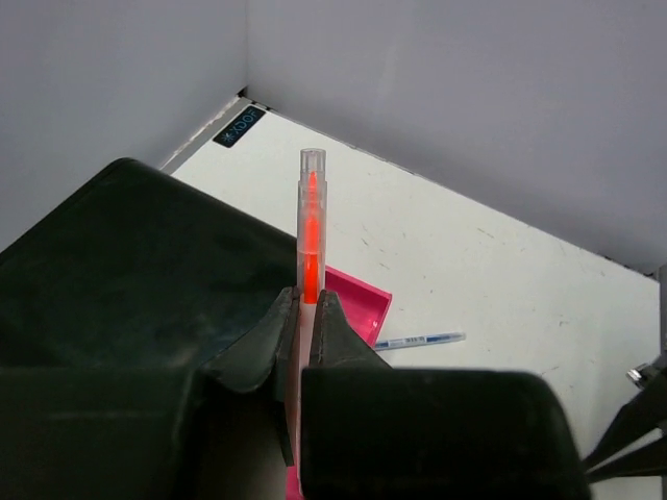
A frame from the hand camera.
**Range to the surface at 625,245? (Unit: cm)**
62.5 cm.

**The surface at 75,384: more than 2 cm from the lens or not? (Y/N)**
Y.

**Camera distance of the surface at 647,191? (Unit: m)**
0.564 m.

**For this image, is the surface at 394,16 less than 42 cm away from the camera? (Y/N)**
N.

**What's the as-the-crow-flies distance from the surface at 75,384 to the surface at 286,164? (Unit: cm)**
61.9 cm.

